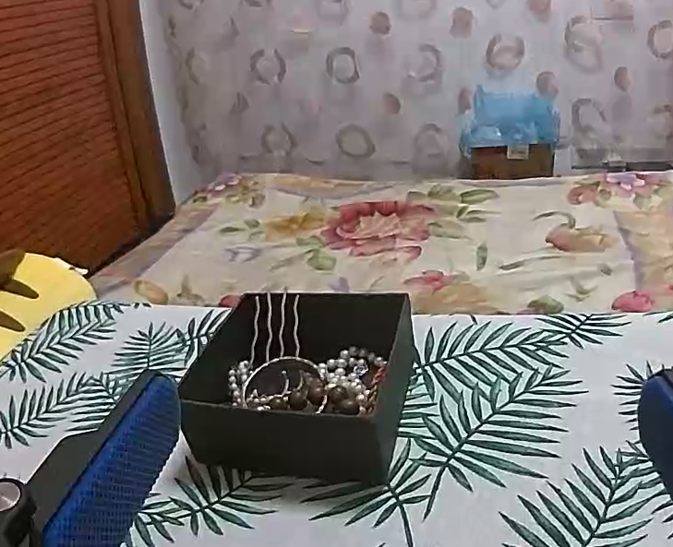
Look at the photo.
Operator: So which is further, pixel [29, 136] or pixel [386, 124]?
(a) pixel [386, 124]
(b) pixel [29, 136]
Robot: a
Operator: So which is further, pixel [118, 76] or pixel [91, 293]?
(a) pixel [91, 293]
(b) pixel [118, 76]
Robot: b
Operator: So which is further, pixel [340, 527] or pixel [434, 48]?
(a) pixel [434, 48]
(b) pixel [340, 527]
Robot: a
Operator: Depth reading at pixel [430, 452]?
(a) 1.400 m
(b) 0.334 m
(c) 0.684 m
(d) 2.868 m
Robot: b
